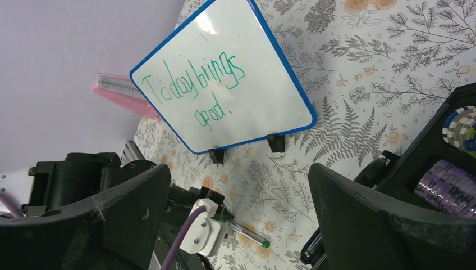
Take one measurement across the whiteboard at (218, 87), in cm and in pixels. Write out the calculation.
True size ≈ 21.0 cm
Edge pixels: (183, 23), (249, 141)
Size in pixels = √((249 − 183)² + (141 − 23)²) = 135 px
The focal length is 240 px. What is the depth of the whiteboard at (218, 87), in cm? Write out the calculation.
Distance from the camera = focal length × true size ÷ size in pixels = 240 × 21.0 ÷ 135 = 37.3 cm
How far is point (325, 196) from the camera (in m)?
0.120
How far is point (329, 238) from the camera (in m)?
0.115
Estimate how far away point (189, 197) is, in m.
0.359
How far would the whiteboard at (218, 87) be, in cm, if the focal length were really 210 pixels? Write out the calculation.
Distance from the camera = focal length × true size ÷ size in pixels = 210 × 21.0 ÷ 135 = 32.7 cm
